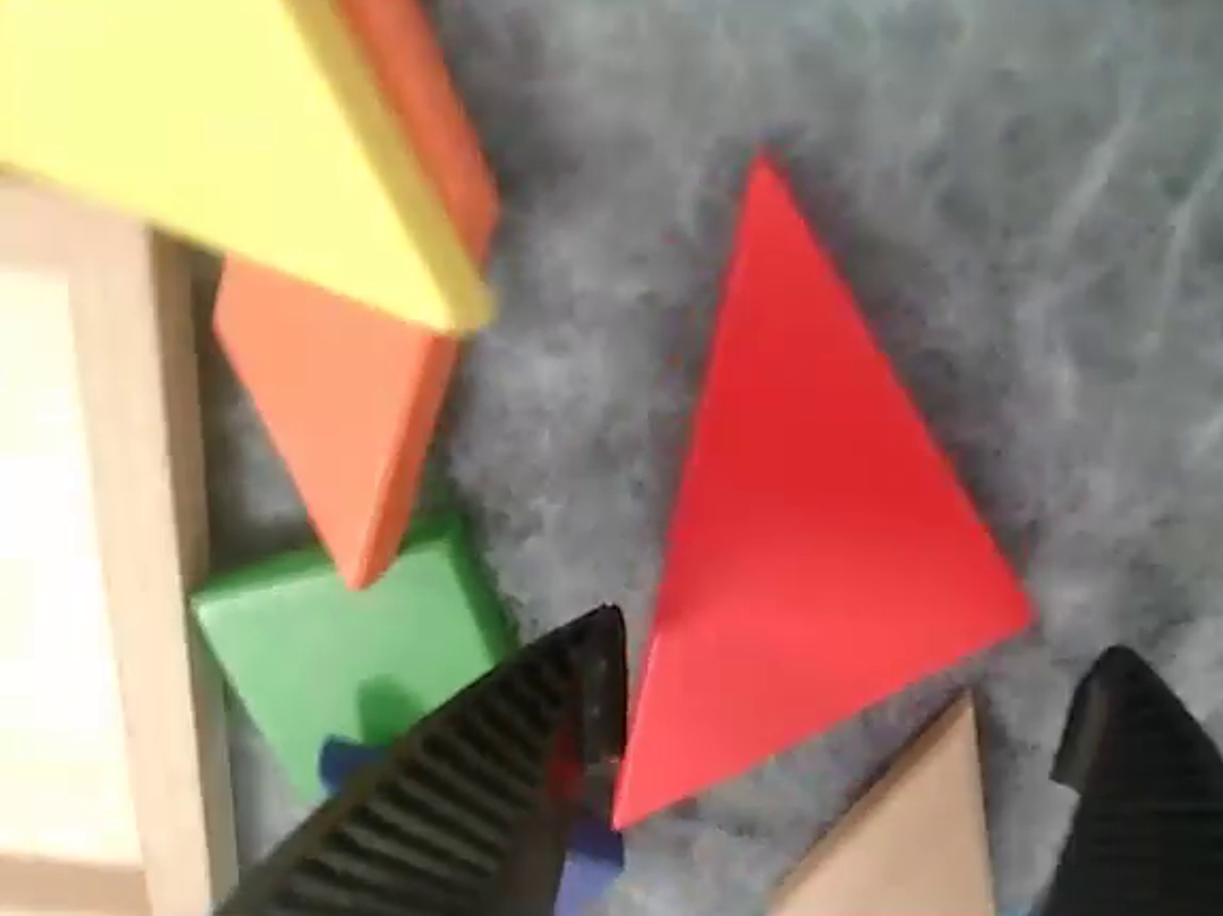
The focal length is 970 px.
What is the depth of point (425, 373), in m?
0.10
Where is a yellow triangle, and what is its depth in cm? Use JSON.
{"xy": [216, 107], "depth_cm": 9.2}
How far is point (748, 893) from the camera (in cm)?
15.7
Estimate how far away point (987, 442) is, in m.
0.12
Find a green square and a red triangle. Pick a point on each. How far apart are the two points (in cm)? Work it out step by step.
Green square: at (324, 659), depth ≈ 12.8 cm
Red triangle: at (836, 574), depth ≈ 11.9 cm
Difference in the image plane ≈ 6.7 cm
Depth difference = 12.8 - 11.9 = 0.9 cm
Total distance = √(difference in the image plane² + depth difference²) = √(6.7² + 0.9²) = 6.8 cm
